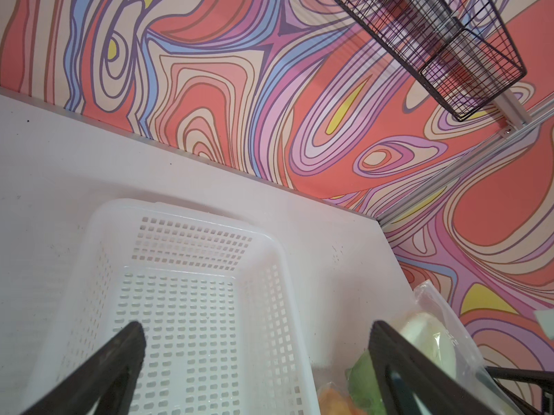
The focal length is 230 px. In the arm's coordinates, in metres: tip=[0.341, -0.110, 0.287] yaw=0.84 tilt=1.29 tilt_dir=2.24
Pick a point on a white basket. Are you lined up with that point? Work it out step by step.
White basket: at (181, 270)
Going straight down, the gripper lands at: (129, 409)
Offset right in the image ~ 0.021 m
Offset up in the image ~ 0.164 m
Image right, in the arm's axes = (cos(yaw), sin(yaw)) = (cos(0.84), sin(0.84)) = (0.667, 0.745)
Image up, in the arm's axes = (-sin(yaw), cos(yaw)) = (-0.745, 0.667)
Move = offset right * image right + offset up * image up = 0.021 * (0.667, 0.745) + 0.164 * (-0.745, 0.667) = (-0.108, 0.125) m
New position = tip + move = (0.341, -0.110) + (-0.108, 0.125) = (0.233, 0.015) m
Length of the move = sqrt((-0.108)**2 + 0.125**2) = 0.165 m
Lined up (within 0.02 m)? 0.165 >= 0.02, so no
